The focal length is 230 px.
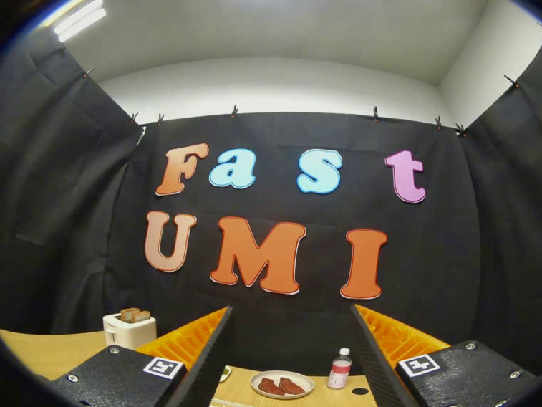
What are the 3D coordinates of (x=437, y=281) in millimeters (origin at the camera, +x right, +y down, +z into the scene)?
(590, 317, 642)

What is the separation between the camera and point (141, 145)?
1.28m

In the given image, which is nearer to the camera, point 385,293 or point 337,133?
point 385,293

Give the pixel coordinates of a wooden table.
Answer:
(328, 403)

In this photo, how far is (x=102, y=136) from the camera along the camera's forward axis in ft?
3.34

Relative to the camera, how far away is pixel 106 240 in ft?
3.28

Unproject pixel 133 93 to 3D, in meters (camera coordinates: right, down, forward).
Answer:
(-1.442, -1.300, 1.852)

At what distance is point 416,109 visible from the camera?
146.8 cm

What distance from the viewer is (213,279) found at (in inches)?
32.83

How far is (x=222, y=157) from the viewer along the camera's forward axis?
107.6cm

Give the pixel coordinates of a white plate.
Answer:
(281, 384)

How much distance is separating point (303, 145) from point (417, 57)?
1.81m

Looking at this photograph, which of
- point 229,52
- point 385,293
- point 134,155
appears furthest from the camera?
point 229,52

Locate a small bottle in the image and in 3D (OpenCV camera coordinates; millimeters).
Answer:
(340,368), at (180, 525, 473)

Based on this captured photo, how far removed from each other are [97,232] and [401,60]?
9.099ft

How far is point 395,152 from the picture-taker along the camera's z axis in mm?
894

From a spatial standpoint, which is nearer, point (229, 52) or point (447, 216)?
point (447, 216)

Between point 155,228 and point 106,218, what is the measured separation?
34.8 centimetres

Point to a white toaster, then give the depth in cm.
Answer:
(129,330), 51.9 cm

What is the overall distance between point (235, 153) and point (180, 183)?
1.022 feet

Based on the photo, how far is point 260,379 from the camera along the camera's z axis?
549 mm
